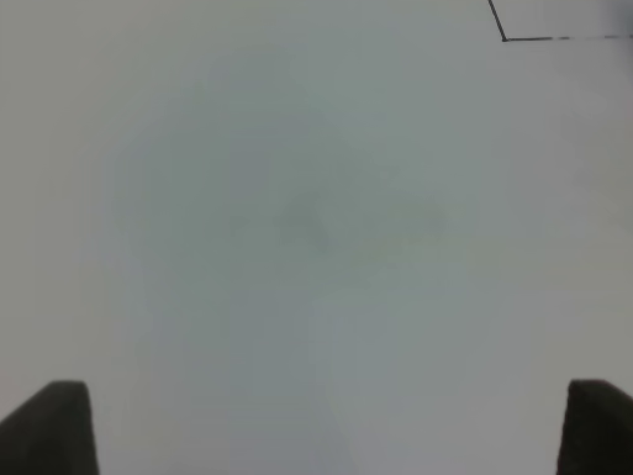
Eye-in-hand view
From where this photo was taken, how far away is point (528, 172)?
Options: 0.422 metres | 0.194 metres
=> 0.422 metres
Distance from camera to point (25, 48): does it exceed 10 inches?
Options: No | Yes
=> Yes
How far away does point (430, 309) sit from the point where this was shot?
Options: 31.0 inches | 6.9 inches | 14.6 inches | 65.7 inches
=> 14.6 inches
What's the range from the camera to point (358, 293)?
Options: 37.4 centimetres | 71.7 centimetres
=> 37.4 centimetres
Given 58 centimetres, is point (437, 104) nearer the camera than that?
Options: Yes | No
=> Yes
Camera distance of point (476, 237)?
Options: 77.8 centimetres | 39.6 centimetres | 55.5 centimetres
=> 39.6 centimetres
